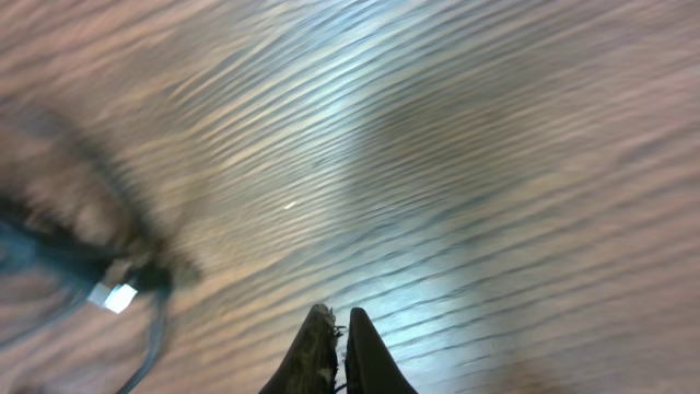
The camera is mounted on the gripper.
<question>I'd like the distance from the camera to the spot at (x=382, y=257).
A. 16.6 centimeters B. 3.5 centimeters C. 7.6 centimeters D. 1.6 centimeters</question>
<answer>A</answer>
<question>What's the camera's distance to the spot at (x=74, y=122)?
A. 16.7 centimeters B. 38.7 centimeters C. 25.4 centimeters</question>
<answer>A</answer>
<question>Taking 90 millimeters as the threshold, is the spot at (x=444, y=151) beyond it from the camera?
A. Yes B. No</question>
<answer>A</answer>
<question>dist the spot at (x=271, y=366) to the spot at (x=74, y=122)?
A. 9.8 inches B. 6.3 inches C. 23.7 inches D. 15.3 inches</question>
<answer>B</answer>
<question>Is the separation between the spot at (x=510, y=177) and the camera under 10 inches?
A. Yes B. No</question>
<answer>A</answer>
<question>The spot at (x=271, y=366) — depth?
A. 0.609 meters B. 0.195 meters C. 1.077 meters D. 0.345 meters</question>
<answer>B</answer>
